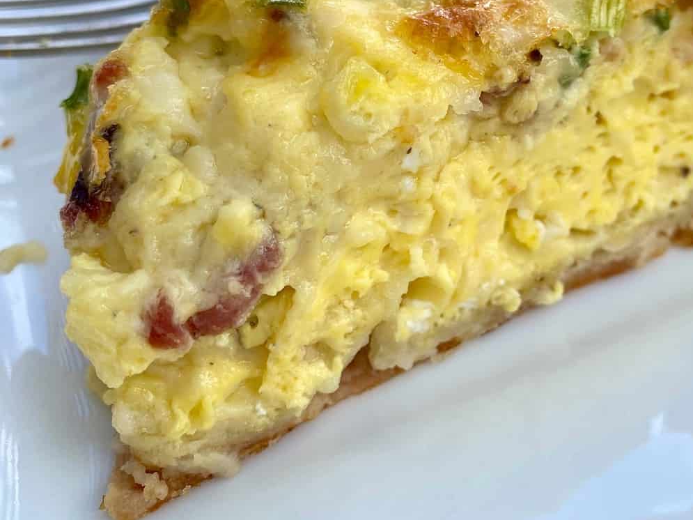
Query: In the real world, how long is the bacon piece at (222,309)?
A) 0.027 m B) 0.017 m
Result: B
